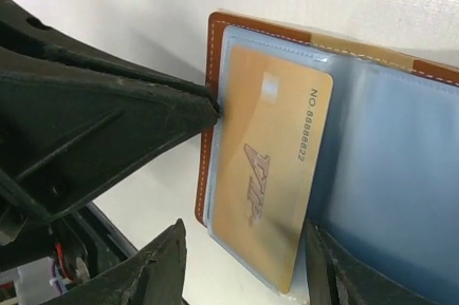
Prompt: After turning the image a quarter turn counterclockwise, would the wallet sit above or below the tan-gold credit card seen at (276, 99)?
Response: above

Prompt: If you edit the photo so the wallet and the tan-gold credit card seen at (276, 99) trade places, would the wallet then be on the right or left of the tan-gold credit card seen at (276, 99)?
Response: left

